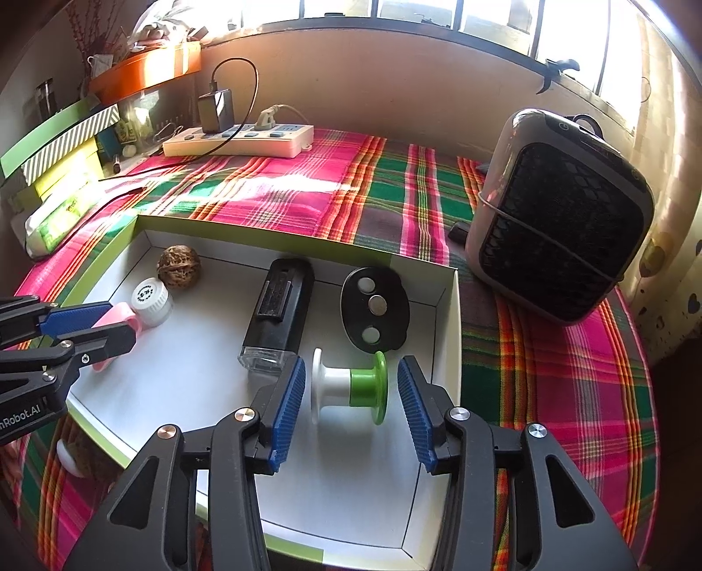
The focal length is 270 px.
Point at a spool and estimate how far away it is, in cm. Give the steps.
Position in the image: (334, 387)
Edge pixels: (311, 385), (387, 388)
Apparent size = √((387 − 311)² + (388 − 385)²) = 76 px
True size ≈ 3.0 cm
Depth = focal length × true size / apparent size = 270 × 3.0 / 76 = 10.7 cm
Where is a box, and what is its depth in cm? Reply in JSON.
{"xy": [352, 498], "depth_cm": 9.6}
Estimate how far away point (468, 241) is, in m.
0.177
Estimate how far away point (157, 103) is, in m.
0.331
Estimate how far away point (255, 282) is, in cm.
17.0
